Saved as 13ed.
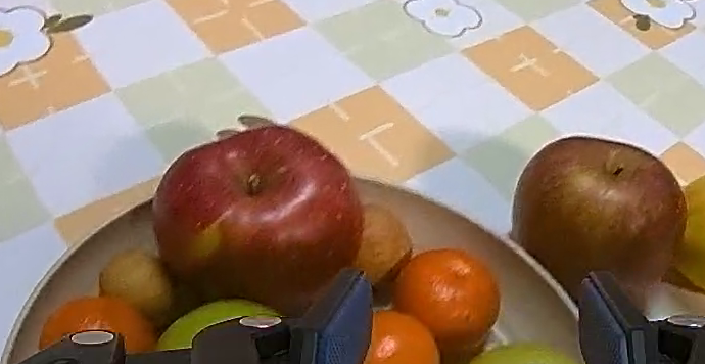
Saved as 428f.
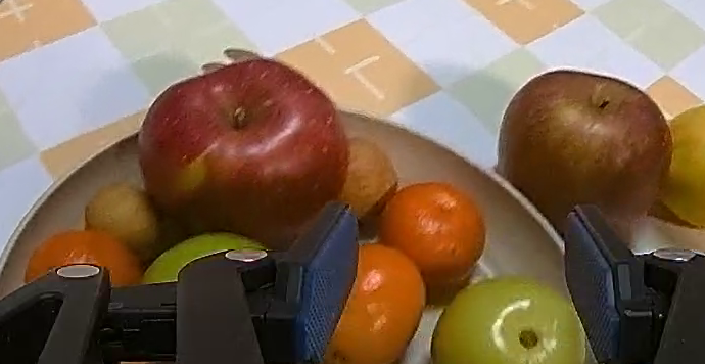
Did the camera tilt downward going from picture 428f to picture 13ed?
no
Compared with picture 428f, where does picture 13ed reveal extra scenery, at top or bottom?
top
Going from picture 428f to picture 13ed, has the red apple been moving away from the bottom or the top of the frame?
the top
